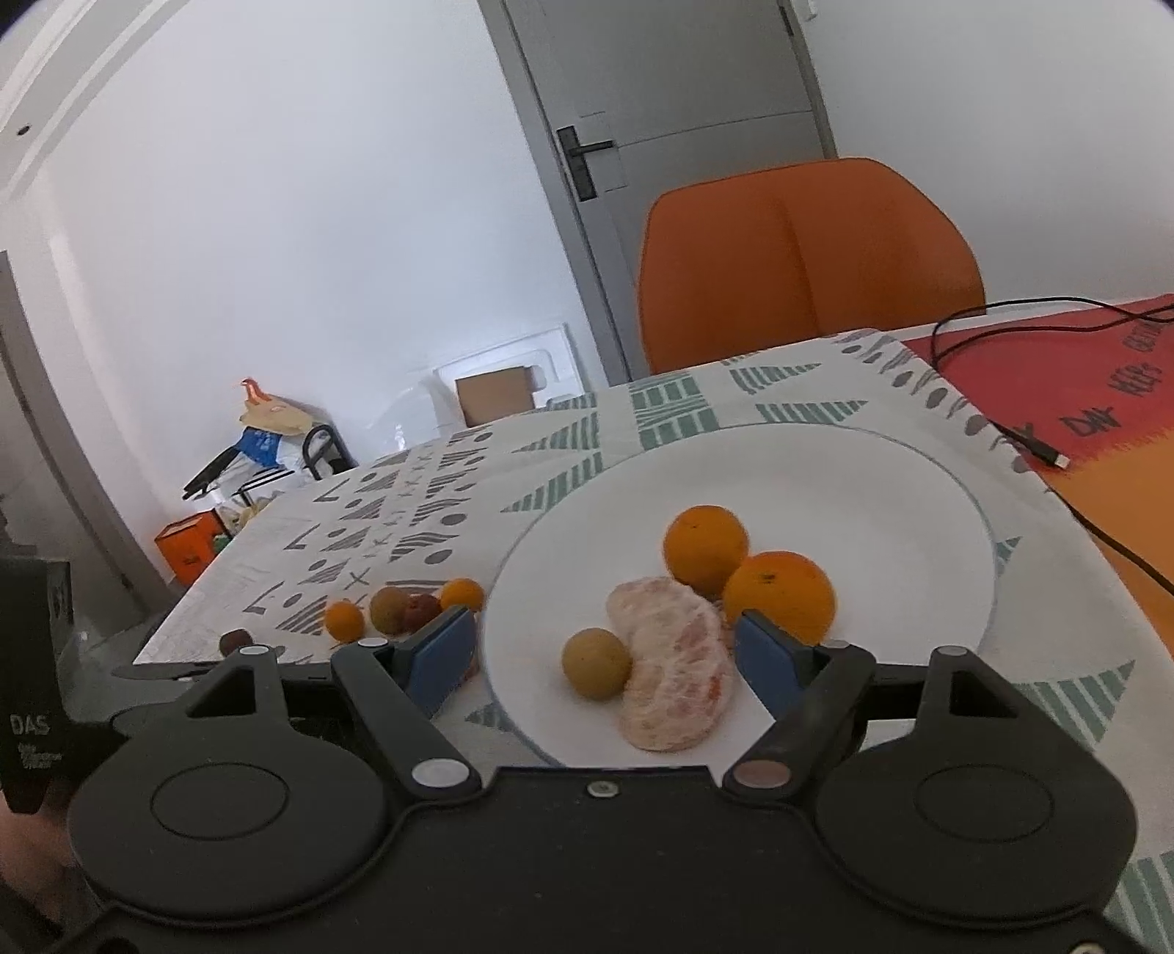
Say someone nudges the small rounded orange at (344, 621) straight toward the middle of the picture. Would it slide right or left?
=> right
In the image, which direction should the small rounded orange at (344, 621) be nudged to increase its distance from the kiwi at (596, 664), left or right?
=> left
